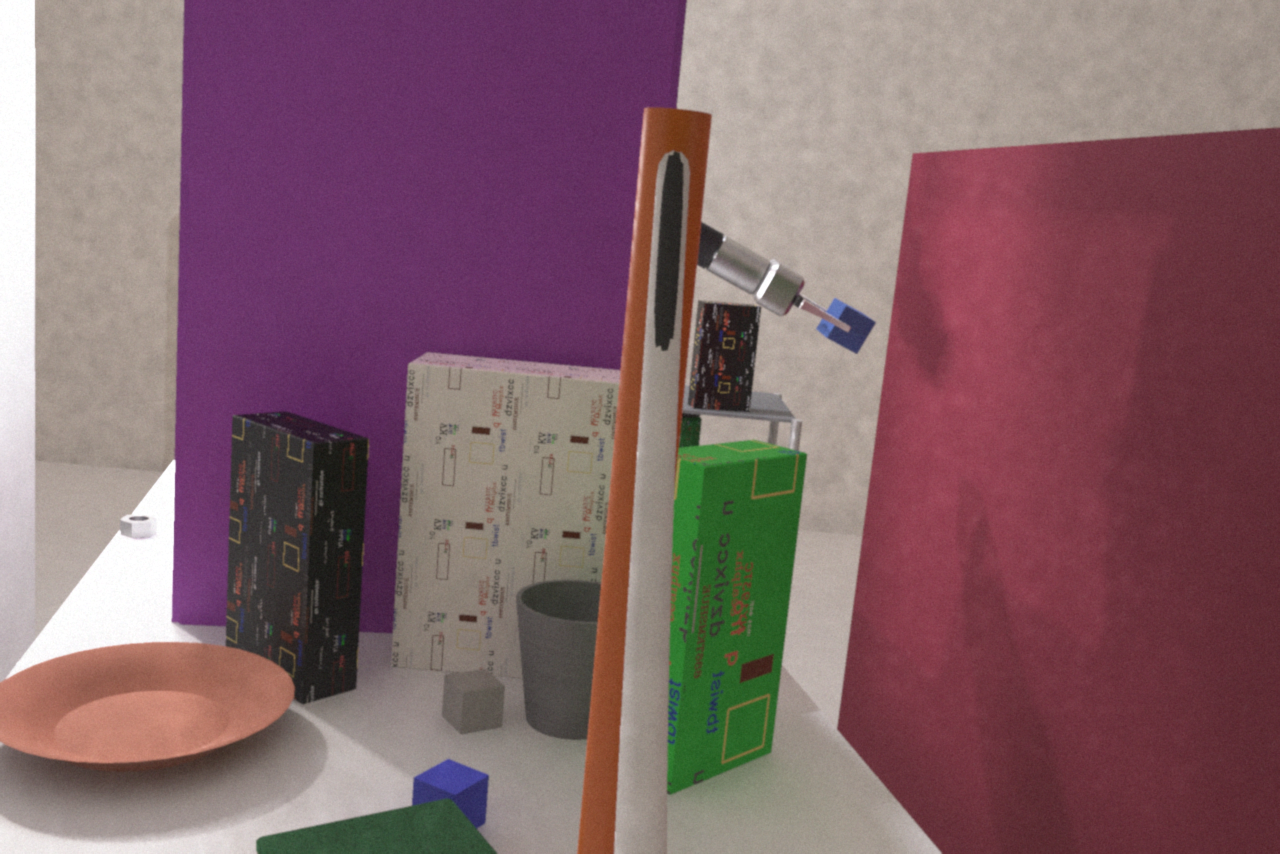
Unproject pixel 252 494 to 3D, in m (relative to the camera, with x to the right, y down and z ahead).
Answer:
(-0.239, 0.042, 0.714)

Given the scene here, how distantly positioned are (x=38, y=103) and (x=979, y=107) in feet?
10.83

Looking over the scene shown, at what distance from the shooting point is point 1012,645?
1188 millimetres

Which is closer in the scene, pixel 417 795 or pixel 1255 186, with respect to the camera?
pixel 417 795

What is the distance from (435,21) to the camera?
747 mm

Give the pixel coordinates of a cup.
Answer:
(558,654)

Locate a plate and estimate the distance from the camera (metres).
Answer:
(141, 704), 0.667 metres

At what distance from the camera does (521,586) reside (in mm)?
751

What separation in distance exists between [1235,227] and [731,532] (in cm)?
55.0

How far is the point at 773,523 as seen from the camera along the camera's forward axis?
0.65m

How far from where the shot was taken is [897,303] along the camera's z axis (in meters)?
1.49

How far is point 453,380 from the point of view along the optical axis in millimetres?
728

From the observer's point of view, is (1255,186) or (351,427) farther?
(1255,186)

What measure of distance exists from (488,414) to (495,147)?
180mm

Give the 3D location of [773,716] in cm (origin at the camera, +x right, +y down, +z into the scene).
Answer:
(7.9, 17.0, 68.2)

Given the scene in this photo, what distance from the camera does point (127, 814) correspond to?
560 mm

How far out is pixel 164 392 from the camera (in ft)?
13.95

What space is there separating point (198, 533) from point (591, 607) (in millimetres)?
280
